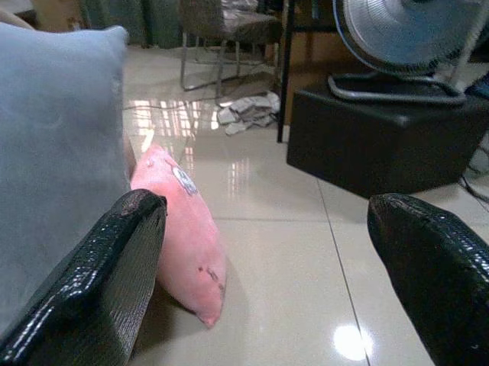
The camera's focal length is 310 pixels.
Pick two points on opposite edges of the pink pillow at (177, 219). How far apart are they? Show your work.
True size: about 42.2 cm
Opposite edges: (156, 144), (209, 327)
Size in pixels = sqrt((209 - 156)^2 + (327 - 144)^2) = 191 px
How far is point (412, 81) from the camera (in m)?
1.051
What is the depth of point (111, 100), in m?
0.300
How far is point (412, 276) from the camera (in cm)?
7.9
